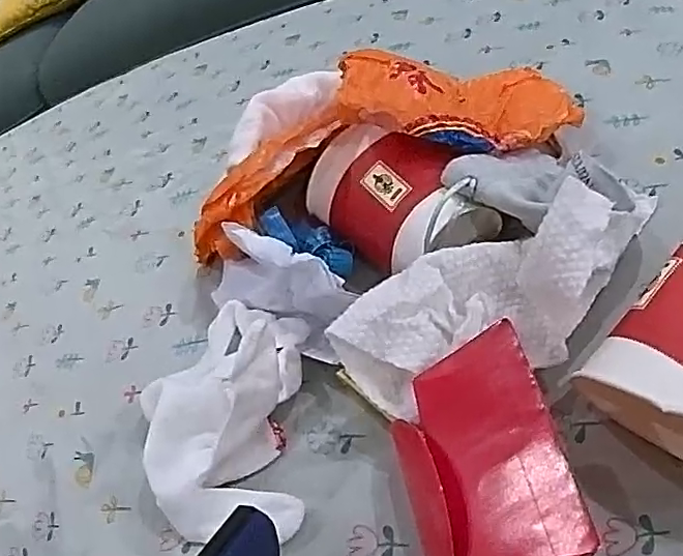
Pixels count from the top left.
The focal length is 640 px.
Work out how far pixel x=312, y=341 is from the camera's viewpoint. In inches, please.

11.3 inches, roughly.

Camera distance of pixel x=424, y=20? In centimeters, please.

Pixel x=424, y=20 sits about 47.6 centimeters away.

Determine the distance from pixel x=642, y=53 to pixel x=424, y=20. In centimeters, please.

Just about 18.4 centimeters.

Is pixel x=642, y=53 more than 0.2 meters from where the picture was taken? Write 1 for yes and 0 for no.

1

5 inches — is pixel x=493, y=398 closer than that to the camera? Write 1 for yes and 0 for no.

0

